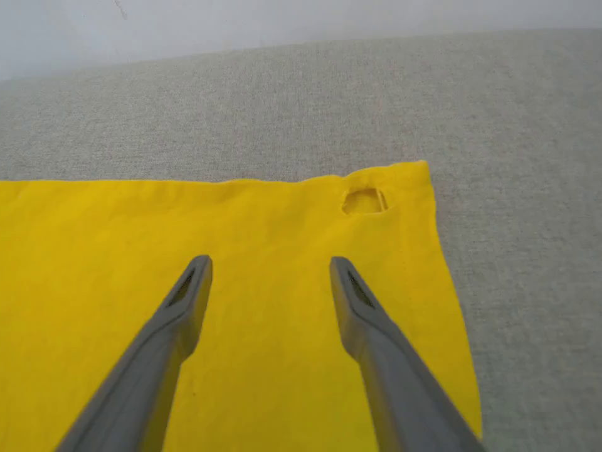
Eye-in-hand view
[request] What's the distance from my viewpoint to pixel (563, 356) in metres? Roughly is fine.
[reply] 0.12
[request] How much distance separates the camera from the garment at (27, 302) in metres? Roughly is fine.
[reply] 0.13
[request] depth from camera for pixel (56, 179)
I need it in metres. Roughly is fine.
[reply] 0.17
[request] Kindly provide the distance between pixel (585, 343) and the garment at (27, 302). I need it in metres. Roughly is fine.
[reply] 0.23
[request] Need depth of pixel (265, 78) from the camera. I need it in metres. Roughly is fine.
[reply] 0.23
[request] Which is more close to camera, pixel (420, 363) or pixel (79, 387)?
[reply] pixel (420, 363)
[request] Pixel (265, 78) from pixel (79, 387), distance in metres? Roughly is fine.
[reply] 0.22
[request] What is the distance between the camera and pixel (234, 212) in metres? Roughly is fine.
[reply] 0.15
